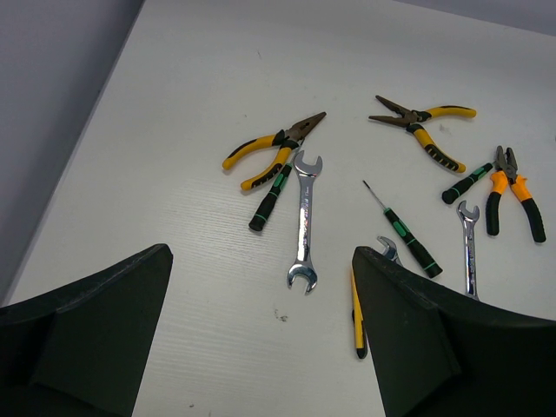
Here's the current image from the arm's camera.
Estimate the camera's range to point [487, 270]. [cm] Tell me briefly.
Around 41.3 cm.
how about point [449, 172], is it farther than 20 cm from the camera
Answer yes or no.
yes
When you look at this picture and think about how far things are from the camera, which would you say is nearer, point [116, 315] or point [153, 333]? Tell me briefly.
I'd say point [116, 315].
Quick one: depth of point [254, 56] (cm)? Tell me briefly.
I'd say 50.0 cm.
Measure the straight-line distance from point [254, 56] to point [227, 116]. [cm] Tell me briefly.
Looks like 11.8 cm.
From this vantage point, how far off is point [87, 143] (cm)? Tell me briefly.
The camera is 42.1 cm from point [87, 143].
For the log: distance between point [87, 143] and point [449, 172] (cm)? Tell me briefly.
The distance is about 47.6 cm.
